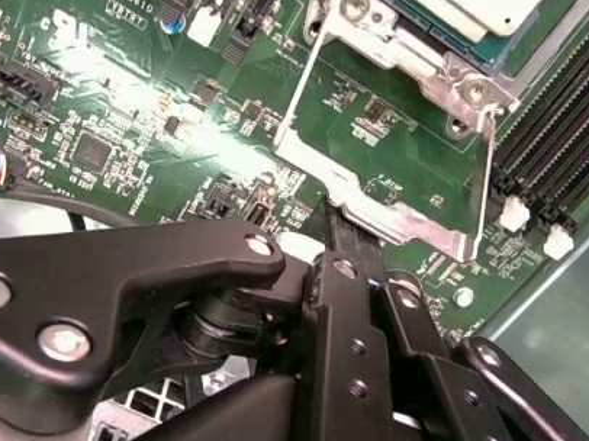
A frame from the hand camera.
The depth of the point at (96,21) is 0.180 m.
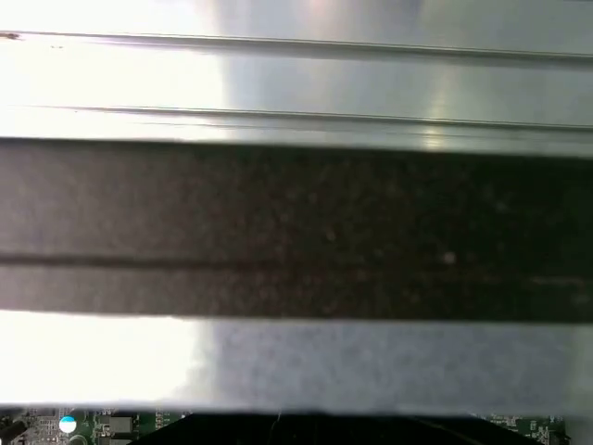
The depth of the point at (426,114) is 0.201 m.
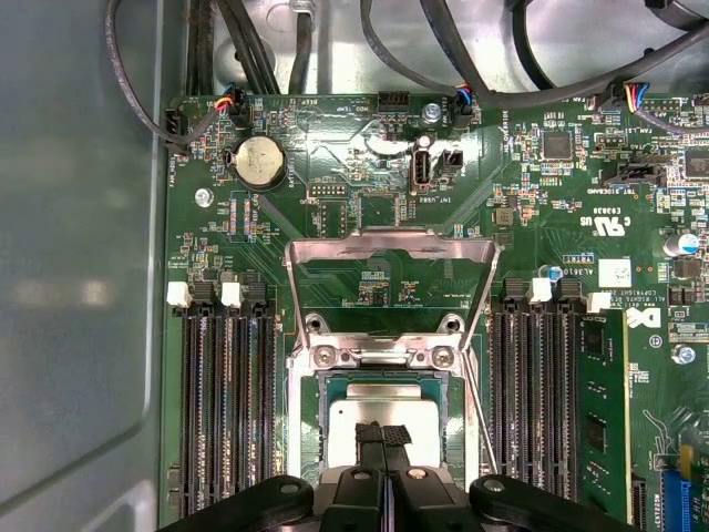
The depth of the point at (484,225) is 0.179 m.
